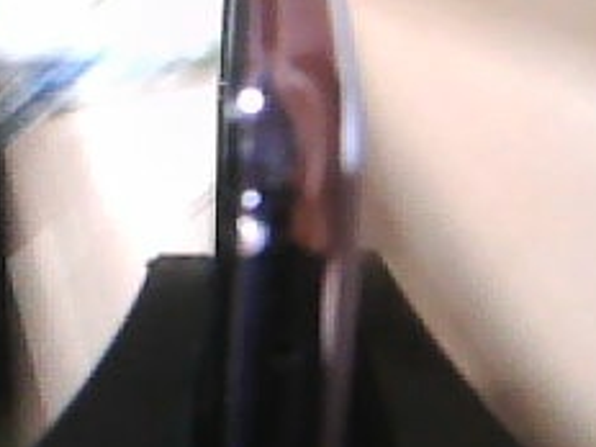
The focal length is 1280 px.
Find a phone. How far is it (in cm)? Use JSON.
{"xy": [291, 111], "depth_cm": 9.0}
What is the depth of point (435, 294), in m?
0.322
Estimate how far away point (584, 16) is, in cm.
38.9
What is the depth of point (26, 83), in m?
0.872
